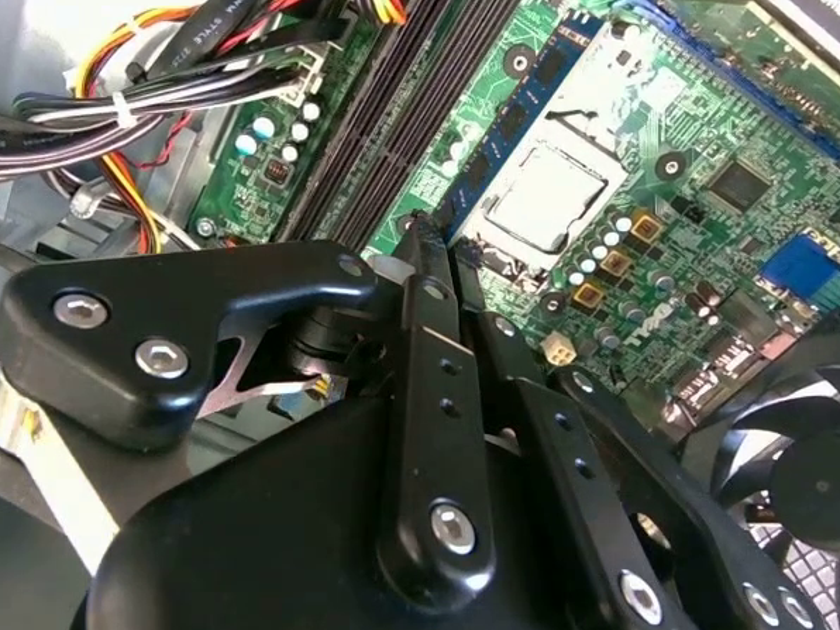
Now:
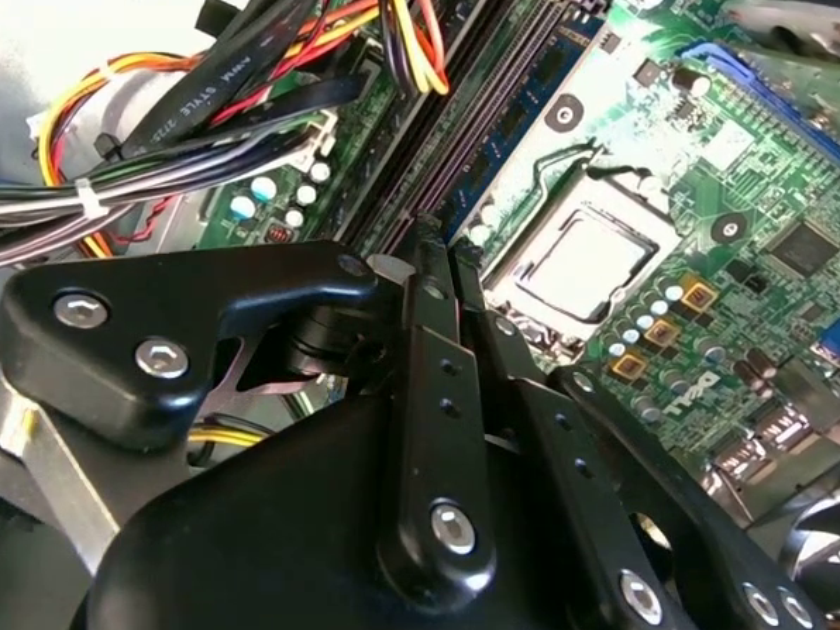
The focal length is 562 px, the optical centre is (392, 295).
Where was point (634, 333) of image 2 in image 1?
[591, 263]
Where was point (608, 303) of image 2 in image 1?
[566, 235]
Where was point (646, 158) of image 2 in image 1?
[593, 102]
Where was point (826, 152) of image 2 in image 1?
[750, 96]
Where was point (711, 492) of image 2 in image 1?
[670, 420]
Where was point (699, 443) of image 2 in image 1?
[659, 374]
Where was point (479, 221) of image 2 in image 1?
[449, 158]
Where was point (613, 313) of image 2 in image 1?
[572, 245]
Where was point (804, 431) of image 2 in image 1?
[751, 359]
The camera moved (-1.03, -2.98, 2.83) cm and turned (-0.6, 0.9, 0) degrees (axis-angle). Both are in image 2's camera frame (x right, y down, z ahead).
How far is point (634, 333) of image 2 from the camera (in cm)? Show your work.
In image 1: (591, 263)
Lens distortion: small
Corrected for the turn = (591, 263) rotated by (0.6, -0.9, 0) degrees = (581, 257)
Shift in y = 257 - 333 = -76 px
Pixels from centre = 257 - 295 = -38 px
Depth = (focal length * move down - pixels from centre * move ahead) / shift = (562 * (-2.98) - (-38) * 2.83) / (-76) = (-1674.76 - (-107.54)) / (-76) = -1567.22 / (-76) = 20.6 cm
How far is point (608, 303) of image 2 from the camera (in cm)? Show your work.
In image 1: (566, 235)
Lens distortion: small
Corrected for the turn = (566, 235) rotated by (0.6, -0.9, 0) degrees = (557, 229)
Shift in y = 229 - 303 = -74 px
Pixels from centre = 229 - 295 = -66 px
Depth = (focal length * move down - pixels from centre * move ahead) / shift = (562 * (-2.98) - (-66) * 2.83) / (-74) = (-1674.76 - (-186.78)) / (-74) = -1487.98 / (-74) = 20.1 cm
